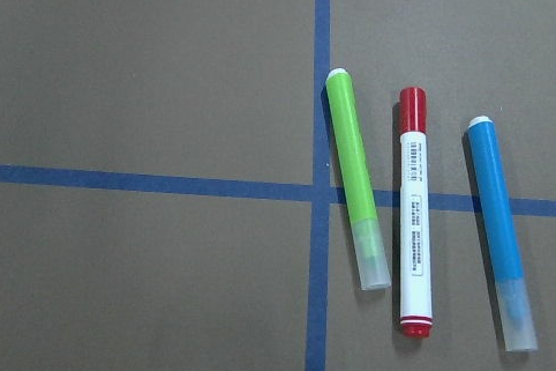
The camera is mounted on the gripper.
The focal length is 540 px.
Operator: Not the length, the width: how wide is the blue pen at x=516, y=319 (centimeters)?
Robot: Looks like 1.4 cm.
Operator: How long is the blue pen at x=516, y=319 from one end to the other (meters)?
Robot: Roughly 0.129 m at its longest.
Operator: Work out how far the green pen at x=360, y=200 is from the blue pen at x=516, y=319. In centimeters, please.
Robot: roughly 9.8 cm
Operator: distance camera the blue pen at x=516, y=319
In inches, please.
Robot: 10.6 in, roughly.
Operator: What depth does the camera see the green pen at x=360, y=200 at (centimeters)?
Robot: Approximately 28.9 cm.
